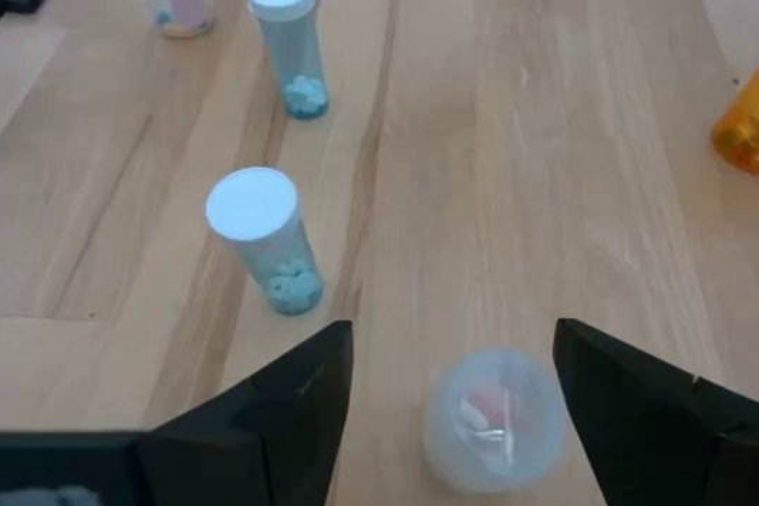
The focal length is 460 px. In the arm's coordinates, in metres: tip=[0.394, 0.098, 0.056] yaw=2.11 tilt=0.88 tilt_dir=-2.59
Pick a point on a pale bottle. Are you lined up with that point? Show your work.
Pale bottle: at (493, 418)
Where the gripper would land, going straight down: (441, 399)
Error right in the image ≈ 0.018 m
Error up in the image ≈ -0.006 m
Image right, in the arm's axes = (cos(yaw), sin(yaw)) = (cos(2.11), sin(2.11)) = (-0.513, 0.858)
Image up, in the arm's axes = (-sin(yaw), cos(yaw)) = (-0.858, -0.513)
Move = error right × image right + error up × image up = 0.018 × (-0.513, 0.858) + (-0.006) × (-0.858, -0.513) = (-0.004, 0.019) m
Target = tip + move = (0.394, 0.098) + (-0.004, 0.019) = (0.390, 0.117) m
Distance to move = √((-0.004)² + 0.019²) = 0.019 m
Lined up (within 0.02 m)? 0.019 < 0.02, so yes
